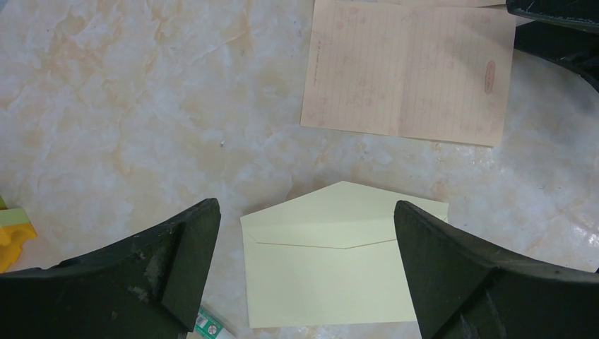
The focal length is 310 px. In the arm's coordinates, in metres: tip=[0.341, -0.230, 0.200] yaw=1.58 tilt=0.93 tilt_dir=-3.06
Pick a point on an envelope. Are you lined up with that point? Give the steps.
Envelope: pixel (325, 277)
Spot straight below the gripper: (318, 197)
Error right in the image ≈ 0.007 m
Error up in the image ≈ -0.087 m
Image right, in the arm's axes = (cos(yaw), sin(yaw)) = (cos(1.58), sin(1.58)) = (-0.009, 1.000)
Image up, in the arm's axes = (-sin(yaw), cos(yaw)) = (-1.000, -0.009)
Move = error right × image right + error up × image up = 0.007 × (-0.009, 1.000) + (-0.087) × (-1.000, -0.009) = (0.087, 0.008) m
Goal = tip + move = (0.341, -0.230) + (0.087, 0.008) = (0.428, -0.222) m
Distance to move = √(0.087² + 0.008²) = 0.087 m
Lined up (within 0.02 m)? 0.087 ≥ 0.02, so no
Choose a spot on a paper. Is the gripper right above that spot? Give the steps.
Paper: pixel (410, 63)
Spot straight below the gripper: (318, 197)
Error right in the image ≈ 0.097 m
Error up in the image ≈ 0.142 m
Image right, in the arm's axes = (cos(yaw), sin(yaw)) = (cos(1.58), sin(1.58)) = (-0.009, 1.000)
Image up, in the arm's axes = (-sin(yaw), cos(yaw)) = (-1.000, -0.009)
Move = error right × image right + error up × image up = 0.097 × (-0.009, 1.000) + 0.142 × (-1.000, -0.009) = (-0.143, 0.096) m
Goal = tip + move = (0.341, -0.230) + (-0.143, 0.096) = (0.198, -0.134) m
Distance to move = √((-0.143)² + 0.096²) = 0.172 m
Lined up (within 0.02 m)? 0.172 ≥ 0.02, so no
